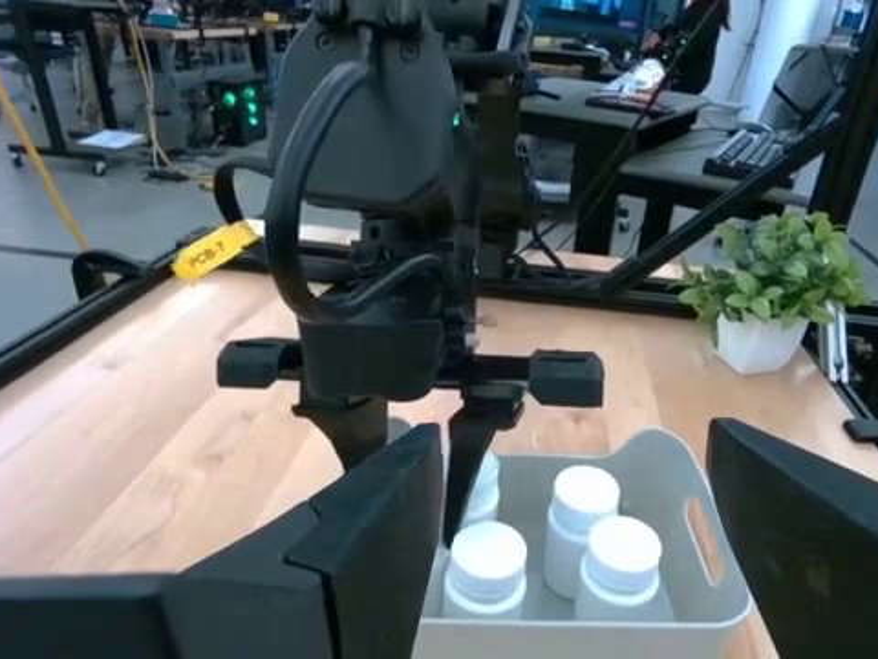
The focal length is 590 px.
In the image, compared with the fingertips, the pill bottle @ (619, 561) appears lower.
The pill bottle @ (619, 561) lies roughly 0.200 meters from the fingertips.
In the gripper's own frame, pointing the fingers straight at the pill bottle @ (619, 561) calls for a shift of 0.038 meters right and 0.143 meters down.
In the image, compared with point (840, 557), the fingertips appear higher.
